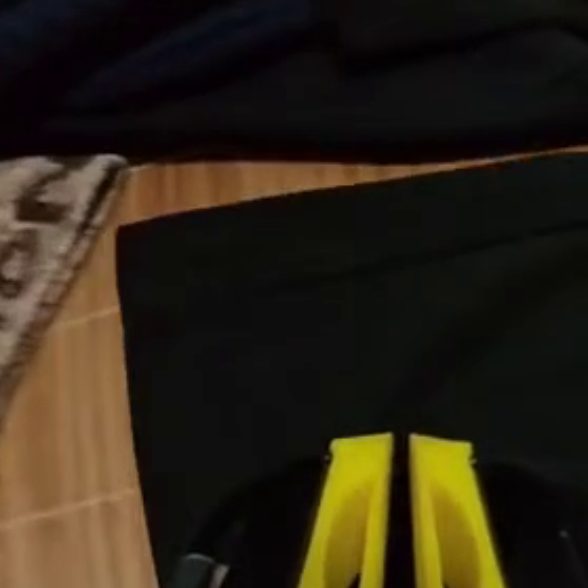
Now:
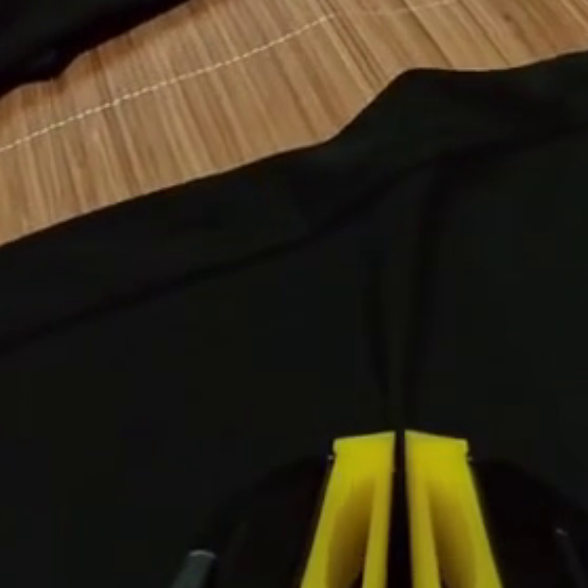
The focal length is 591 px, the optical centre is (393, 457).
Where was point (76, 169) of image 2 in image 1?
out of view
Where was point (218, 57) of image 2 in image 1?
out of view
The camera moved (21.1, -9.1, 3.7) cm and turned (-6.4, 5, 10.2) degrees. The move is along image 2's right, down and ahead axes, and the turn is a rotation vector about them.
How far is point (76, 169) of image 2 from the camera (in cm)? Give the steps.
Match in image 1: out of view, so can't triangulate
Estimated depth ≈ 18.3 cm
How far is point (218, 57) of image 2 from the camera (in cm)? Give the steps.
Match in image 1: out of view, so can't triangulate
Estimated depth ≈ 19.6 cm
